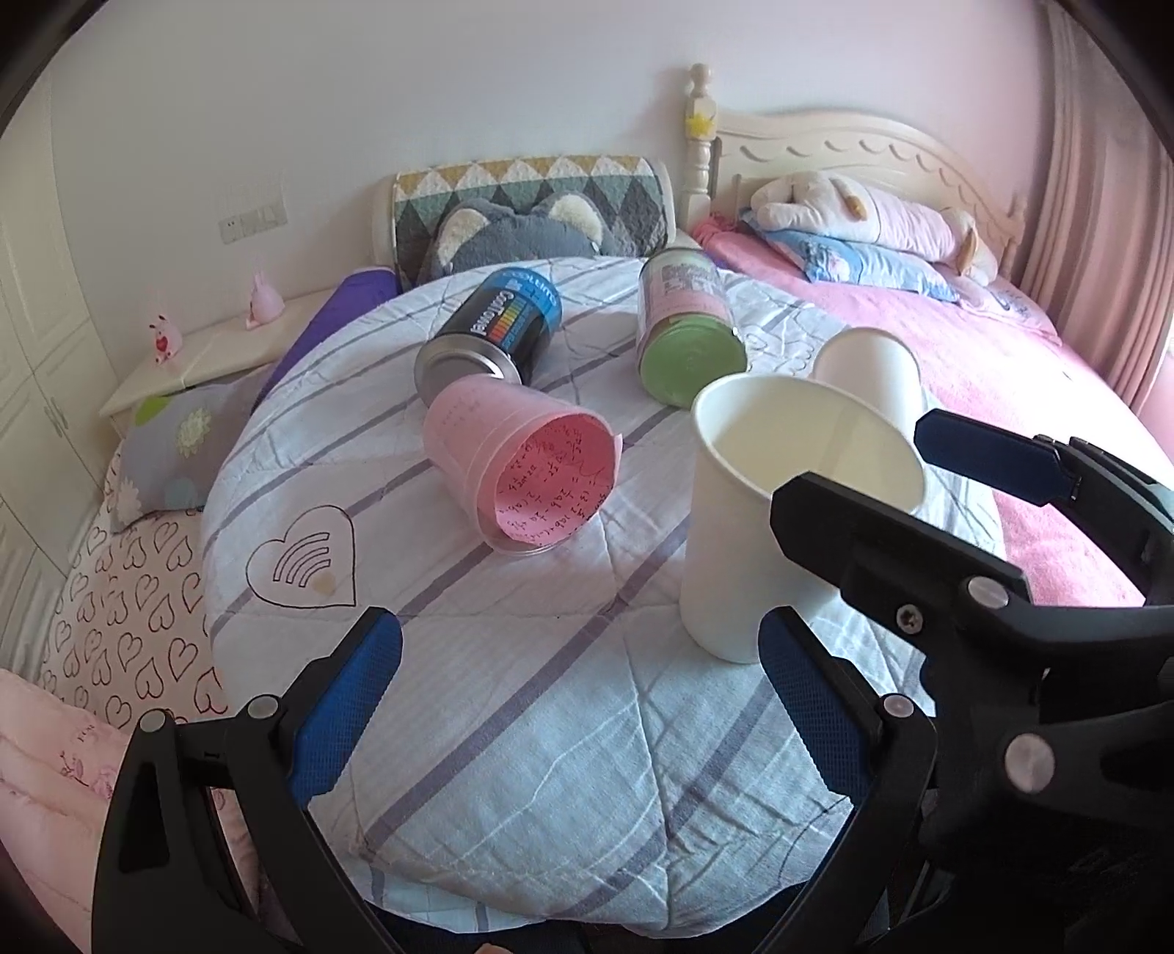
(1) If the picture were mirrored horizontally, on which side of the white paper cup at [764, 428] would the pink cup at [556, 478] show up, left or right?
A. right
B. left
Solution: A.
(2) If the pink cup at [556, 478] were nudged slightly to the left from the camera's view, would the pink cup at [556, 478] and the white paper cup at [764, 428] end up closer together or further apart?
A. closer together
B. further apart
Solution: B.
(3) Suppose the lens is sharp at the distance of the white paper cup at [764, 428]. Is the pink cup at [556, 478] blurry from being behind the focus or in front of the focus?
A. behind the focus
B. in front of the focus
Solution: A.
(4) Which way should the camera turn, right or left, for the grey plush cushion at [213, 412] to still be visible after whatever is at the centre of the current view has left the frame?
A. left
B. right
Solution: A.
